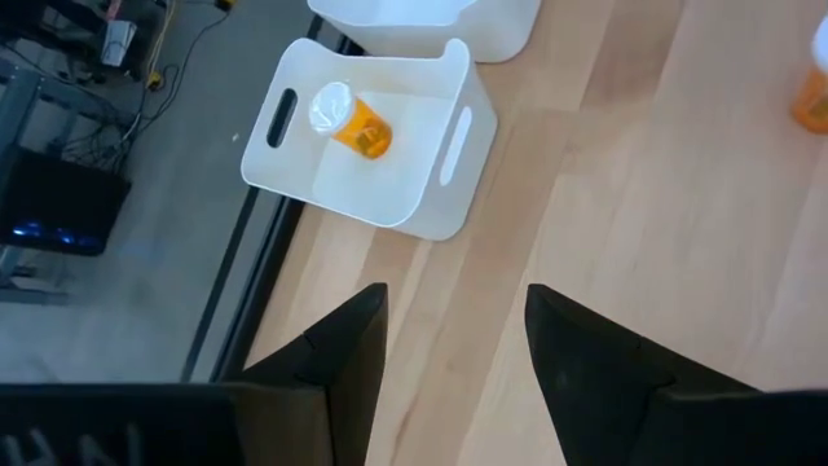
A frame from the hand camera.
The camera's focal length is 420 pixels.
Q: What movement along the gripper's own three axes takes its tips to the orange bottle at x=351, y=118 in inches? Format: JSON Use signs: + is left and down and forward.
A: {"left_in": 2.6, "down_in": -1.2, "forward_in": 10.0}
